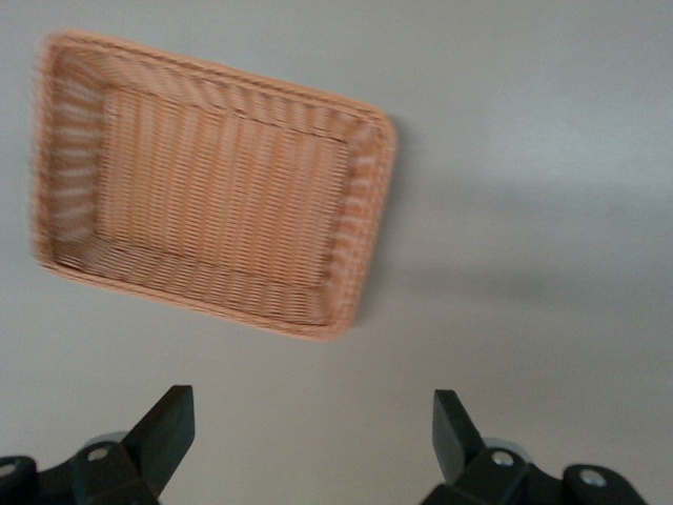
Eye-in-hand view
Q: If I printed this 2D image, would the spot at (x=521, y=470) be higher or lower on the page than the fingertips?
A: Lower
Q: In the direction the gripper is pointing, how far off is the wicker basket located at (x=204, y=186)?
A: Around 301 mm
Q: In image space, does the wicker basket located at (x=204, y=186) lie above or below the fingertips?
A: Above
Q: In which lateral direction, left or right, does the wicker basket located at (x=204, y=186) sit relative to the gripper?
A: Left
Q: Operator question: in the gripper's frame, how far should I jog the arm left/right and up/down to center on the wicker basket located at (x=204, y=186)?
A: 141 mm to the left, 115 mm up
